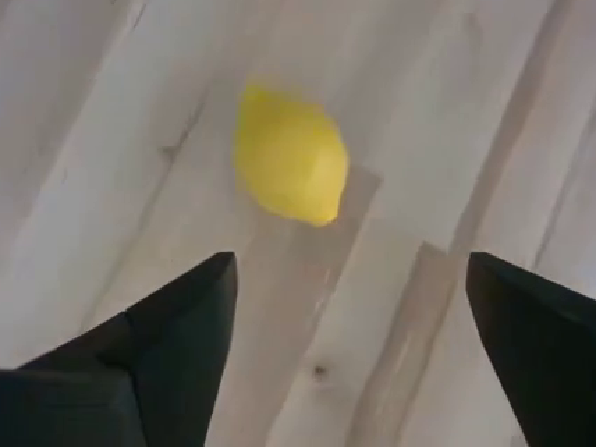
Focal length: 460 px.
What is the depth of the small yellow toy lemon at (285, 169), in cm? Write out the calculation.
Actual span ≈ 4.7 cm
Edge pixels: (273, 213), (304, 100)
Span in the image = √((304 - 273)² + (213 - 100)²) = 117 px
Distance from the camera = focal length × actual span / span in the image = 460 × 4.7 / 117 = 18.5 cm
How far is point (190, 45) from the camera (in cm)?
19.9
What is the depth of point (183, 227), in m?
0.197
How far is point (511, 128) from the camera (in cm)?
22.1
